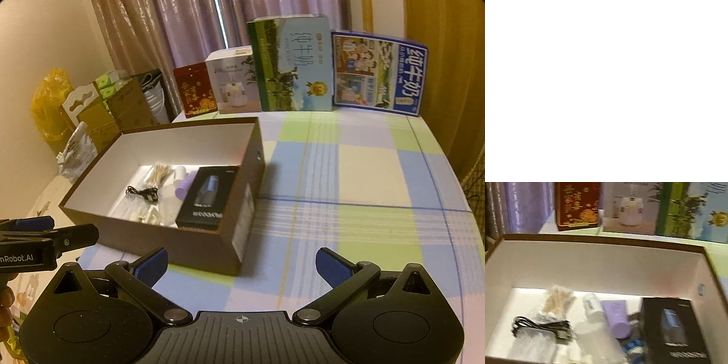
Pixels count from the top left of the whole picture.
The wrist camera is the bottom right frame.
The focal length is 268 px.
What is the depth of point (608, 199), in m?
0.594
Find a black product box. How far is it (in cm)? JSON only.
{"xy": [675, 332], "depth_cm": 34.5}
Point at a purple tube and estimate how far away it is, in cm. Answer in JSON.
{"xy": [618, 318], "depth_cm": 38.6}
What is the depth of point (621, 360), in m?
0.381
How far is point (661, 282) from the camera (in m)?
0.467
